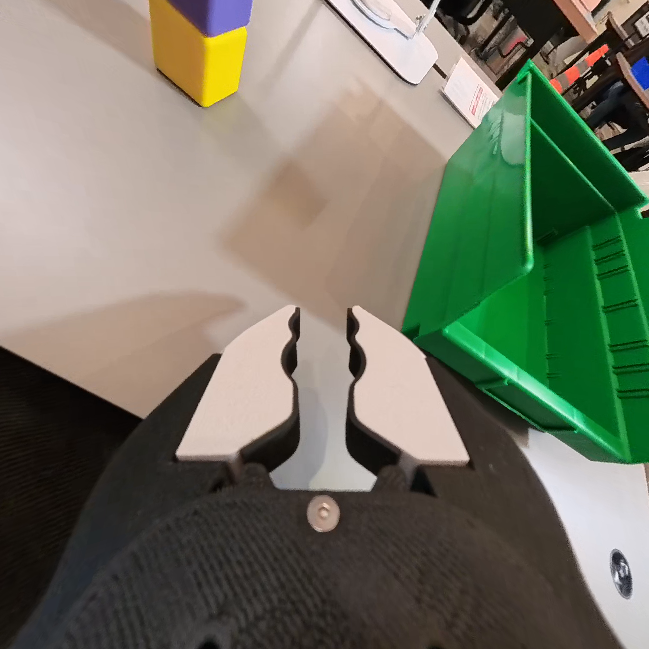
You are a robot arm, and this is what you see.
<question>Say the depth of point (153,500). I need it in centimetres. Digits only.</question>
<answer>5.5</answer>
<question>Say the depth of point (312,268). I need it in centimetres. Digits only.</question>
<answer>19.7</answer>
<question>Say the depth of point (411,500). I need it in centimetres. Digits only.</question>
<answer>5.2</answer>
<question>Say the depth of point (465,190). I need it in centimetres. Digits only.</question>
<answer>23.6</answer>
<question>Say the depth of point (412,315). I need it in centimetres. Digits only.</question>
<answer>20.9</answer>
